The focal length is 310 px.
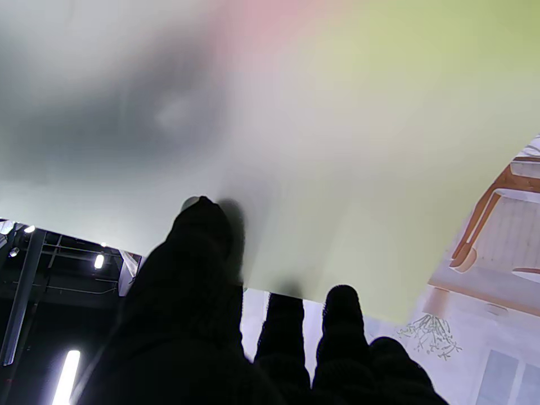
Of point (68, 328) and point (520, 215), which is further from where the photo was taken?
point (68, 328)

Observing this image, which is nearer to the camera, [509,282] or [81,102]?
[81,102]

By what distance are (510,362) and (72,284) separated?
216.85 inches

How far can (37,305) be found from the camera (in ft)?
13.890

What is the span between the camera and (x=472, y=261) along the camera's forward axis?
1.671 ft

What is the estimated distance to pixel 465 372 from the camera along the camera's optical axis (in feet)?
1.503

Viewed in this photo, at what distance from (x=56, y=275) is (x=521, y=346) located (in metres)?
5.678

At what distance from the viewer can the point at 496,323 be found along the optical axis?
45.5 cm

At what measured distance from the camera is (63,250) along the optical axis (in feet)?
16.235

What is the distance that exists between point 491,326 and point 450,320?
5.8 centimetres

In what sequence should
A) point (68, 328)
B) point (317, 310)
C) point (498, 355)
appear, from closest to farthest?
point (498, 355) → point (317, 310) → point (68, 328)

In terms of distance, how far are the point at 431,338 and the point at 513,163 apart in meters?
0.316

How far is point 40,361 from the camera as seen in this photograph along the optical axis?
3.683m

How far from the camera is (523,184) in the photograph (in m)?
0.475

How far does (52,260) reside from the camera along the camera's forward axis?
4816mm

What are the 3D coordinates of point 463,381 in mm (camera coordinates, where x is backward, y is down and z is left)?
(-456, 275, -298)

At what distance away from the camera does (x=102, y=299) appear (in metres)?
4.663

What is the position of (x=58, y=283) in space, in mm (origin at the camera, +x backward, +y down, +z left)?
(-4603, 1230, 3192)

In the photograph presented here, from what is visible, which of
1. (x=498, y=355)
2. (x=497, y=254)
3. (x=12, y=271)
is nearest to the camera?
(x=498, y=355)

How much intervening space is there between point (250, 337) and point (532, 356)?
58.0cm

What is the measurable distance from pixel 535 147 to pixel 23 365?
5.008 metres

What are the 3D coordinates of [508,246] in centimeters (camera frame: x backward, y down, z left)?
(-48.0, 7.0, -38.1)
